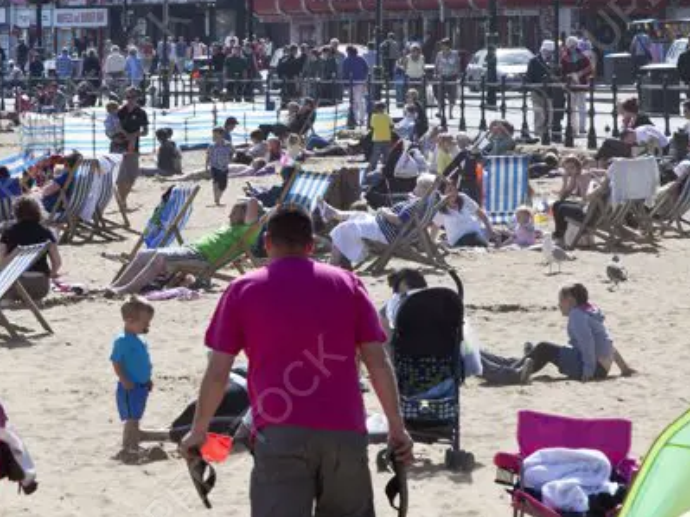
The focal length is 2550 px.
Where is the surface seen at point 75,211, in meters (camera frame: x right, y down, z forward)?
(-2.42, -0.42, 22.75)

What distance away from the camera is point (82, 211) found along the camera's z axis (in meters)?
22.8

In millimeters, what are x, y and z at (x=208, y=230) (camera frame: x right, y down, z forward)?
(-1284, -260, 23920)

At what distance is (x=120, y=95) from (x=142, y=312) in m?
30.2

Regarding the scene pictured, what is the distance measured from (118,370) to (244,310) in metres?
4.01

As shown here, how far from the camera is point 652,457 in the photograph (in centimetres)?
849

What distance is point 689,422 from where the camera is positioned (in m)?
8.48

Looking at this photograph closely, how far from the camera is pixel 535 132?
33.8 meters

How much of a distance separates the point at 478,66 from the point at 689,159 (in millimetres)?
20422

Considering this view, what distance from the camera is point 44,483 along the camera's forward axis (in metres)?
11.2

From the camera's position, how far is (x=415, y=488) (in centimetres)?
1086

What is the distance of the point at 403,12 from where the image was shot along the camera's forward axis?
5976cm

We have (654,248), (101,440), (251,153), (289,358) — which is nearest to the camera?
(289,358)

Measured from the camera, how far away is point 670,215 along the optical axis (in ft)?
74.4

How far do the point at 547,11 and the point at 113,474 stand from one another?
45912mm

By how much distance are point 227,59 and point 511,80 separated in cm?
882

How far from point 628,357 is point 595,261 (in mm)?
5873

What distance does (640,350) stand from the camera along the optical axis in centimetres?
1512

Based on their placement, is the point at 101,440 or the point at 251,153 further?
the point at 251,153

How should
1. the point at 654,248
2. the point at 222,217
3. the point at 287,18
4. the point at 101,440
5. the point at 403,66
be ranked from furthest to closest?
the point at 287,18 → the point at 403,66 → the point at 222,217 → the point at 654,248 → the point at 101,440

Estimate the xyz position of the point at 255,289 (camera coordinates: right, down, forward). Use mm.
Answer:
(-273, 95, 7745)

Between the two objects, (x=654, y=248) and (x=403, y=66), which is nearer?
(x=654, y=248)
